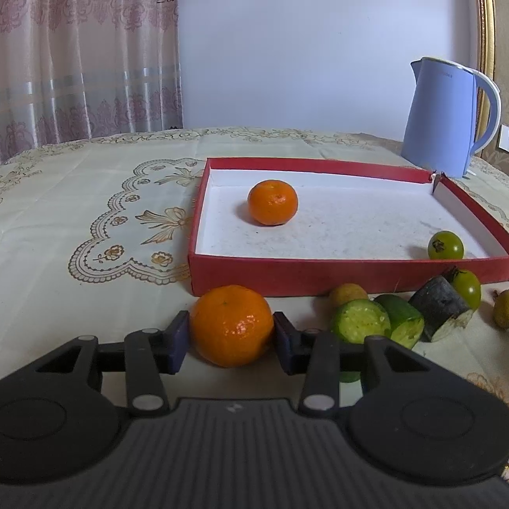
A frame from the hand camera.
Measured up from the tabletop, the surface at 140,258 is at 0.0 cm.
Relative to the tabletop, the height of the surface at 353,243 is 0.0 cm.
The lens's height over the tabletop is 13.7 cm.
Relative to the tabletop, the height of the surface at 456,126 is 10.1 cm.
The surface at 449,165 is 1.9 cm above the tabletop.
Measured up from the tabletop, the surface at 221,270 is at 2.4 cm.
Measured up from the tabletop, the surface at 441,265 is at 3.0 cm.
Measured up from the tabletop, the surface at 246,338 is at 3.1 cm.
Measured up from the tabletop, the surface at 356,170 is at 2.6 cm.
